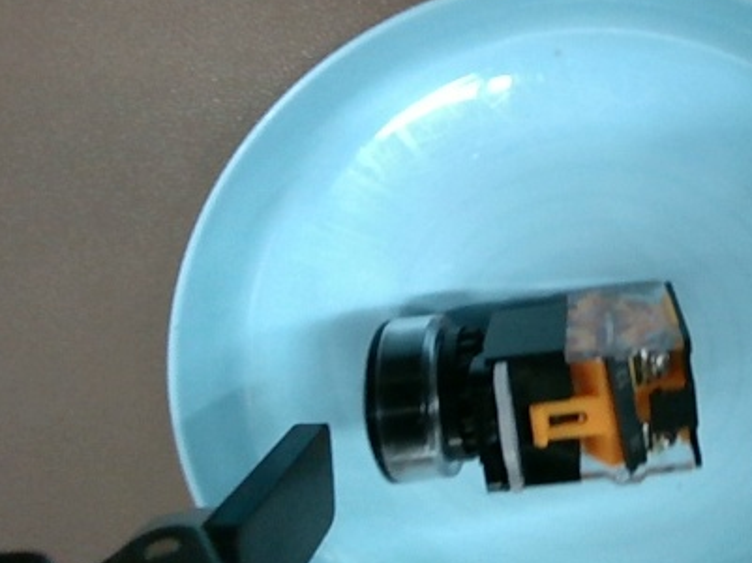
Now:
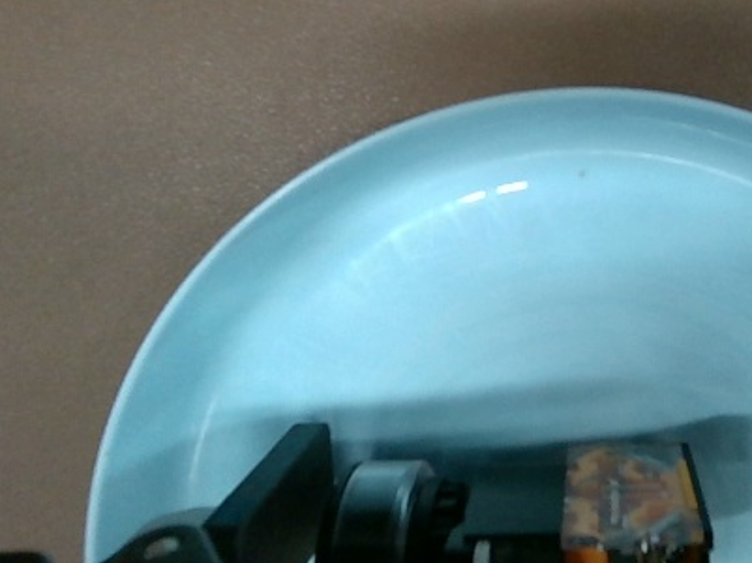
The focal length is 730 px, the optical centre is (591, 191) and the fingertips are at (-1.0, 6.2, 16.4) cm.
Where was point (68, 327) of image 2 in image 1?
[121, 234]
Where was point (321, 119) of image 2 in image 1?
[319, 26]
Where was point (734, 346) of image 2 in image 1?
[712, 203]
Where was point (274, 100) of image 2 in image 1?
[275, 12]
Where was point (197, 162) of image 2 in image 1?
[214, 75]
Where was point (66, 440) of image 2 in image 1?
[138, 329]
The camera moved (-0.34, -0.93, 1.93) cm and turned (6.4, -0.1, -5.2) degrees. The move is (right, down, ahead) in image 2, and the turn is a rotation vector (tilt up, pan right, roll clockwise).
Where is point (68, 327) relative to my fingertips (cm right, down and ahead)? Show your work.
Match in image 1: (121, 234)
Lens distortion: small
Corrected for the turn = (121, 234) rotated by (-6.4, 0.1, 5.2) degrees = (113, 273)
Parallax in y = 273 − 327 = -54 px
Pixels from centre = 273 − 191 = 82 px
Depth = (focal length × move down − pixels from centre × move ahead) / parallax = (730 × (-0.93) − 82 × 1.93) / (-54) = (-678.9 − 158.26) / (-54) = -837.16 / (-54) = 15.5 cm
Right of the camera ≈ -11.3 cm
Down from the camera ≈ 2.9 cm
Offset = (right, down, depth) − fingertips = (-11.3, 2.9, 15.5) − (-1.0, 6.2, 16.4) = (-10.3, -3.3, -0.9) cm
Would closing now pinch that exact spot? no
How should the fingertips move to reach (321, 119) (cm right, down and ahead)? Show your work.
Match in image 1: (319, 26)
Lens distortion: small
Corrected for the turn = (319, 26) rotated by (-6.4, 0.1, 5.2) degrees = (338, 87)
Parallax in y = 87 − 119 = -32 px
Pixels from centre = 87 − 191 = -104 px
Depth = (focal length × move down − pixels from centre × move ahead) / parallax = (730 × (-0.93) − (-104) × 1.93) / (-32) = (-678.9 − (-200.72)) / (-32) = -478.18 / (-32) = 14.9 cm
Right of the camera = (x − centre x) × depth / focal length = (321 − 591) × 14.9 / 730 = -5.5 cm
Down from the camera = (y − centre y) × depth / focal length = (119 − 191) × 14.9 / 730 = -1.5 cm
Offset = (right, down, depth) − fingertips = (-5.5, -1.5, 14.9) − (-1.0, 6.2, 16.4) = (-4.5, -7.7, -1.5) cm
Would closing now pinch that exact spot? no
